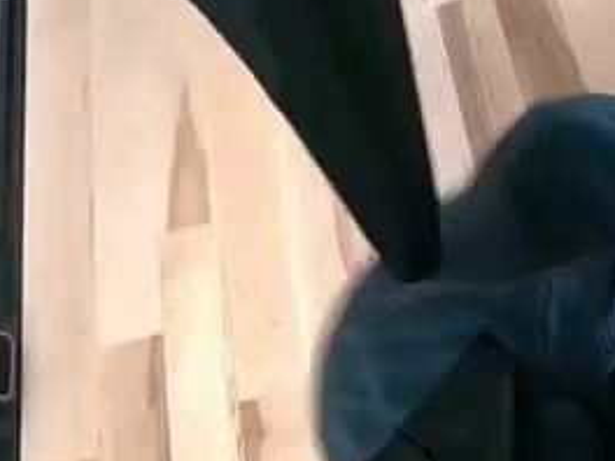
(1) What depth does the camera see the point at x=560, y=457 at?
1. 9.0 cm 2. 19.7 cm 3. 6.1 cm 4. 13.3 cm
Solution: 1
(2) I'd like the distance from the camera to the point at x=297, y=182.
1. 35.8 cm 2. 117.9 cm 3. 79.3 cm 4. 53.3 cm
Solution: 4
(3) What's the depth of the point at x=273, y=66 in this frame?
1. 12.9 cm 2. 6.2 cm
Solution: 1
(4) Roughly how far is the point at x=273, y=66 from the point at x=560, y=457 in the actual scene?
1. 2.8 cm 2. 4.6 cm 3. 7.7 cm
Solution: 3
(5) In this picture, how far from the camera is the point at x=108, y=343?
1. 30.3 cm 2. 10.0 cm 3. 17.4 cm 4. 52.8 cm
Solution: 4
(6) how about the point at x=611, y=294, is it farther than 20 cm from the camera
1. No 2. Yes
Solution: 1
